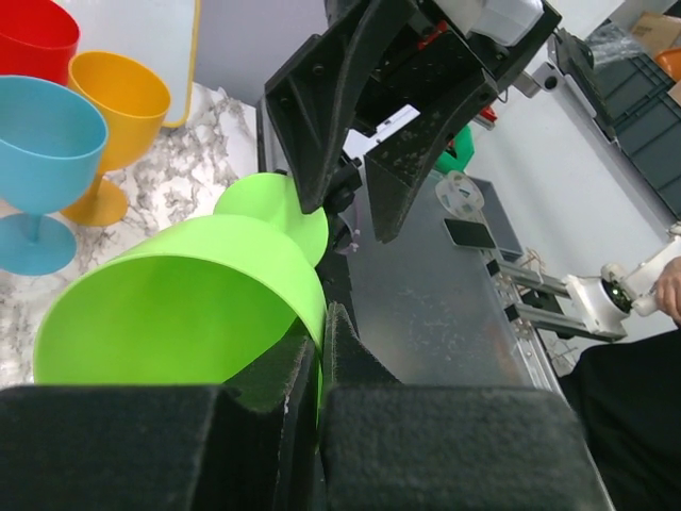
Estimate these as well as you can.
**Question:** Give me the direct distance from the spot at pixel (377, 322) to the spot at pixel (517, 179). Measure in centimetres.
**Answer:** Somewhere around 250.5 cm.

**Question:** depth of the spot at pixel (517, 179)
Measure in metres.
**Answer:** 2.776 m or so.

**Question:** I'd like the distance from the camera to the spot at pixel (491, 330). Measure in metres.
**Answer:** Its depth is about 0.781 m.

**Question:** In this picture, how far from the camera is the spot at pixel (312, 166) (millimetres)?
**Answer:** Close to 234 mm.

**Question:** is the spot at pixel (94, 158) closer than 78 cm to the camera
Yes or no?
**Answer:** yes

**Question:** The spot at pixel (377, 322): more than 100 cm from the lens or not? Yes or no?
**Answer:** no

